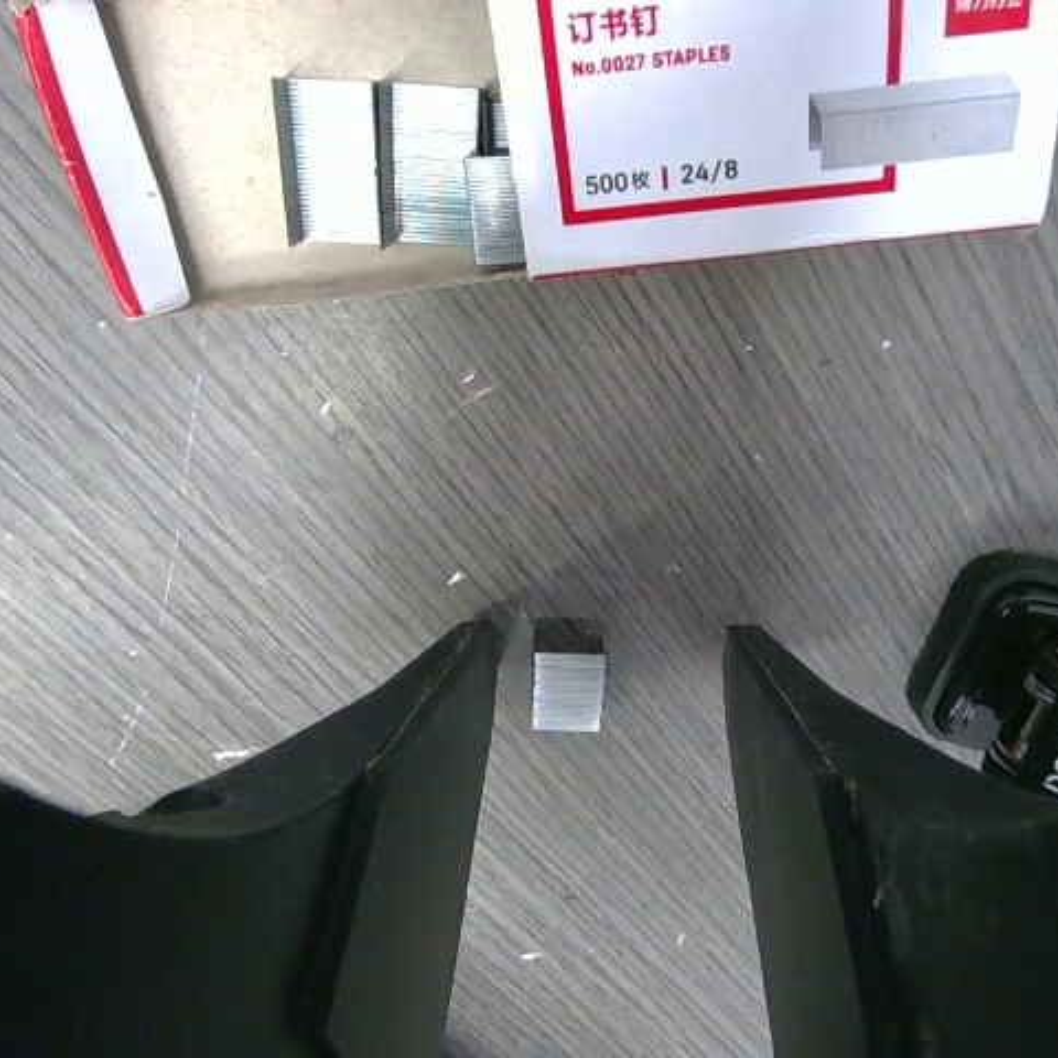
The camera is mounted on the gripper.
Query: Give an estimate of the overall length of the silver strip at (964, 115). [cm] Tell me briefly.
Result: About 2.6 cm, I think.
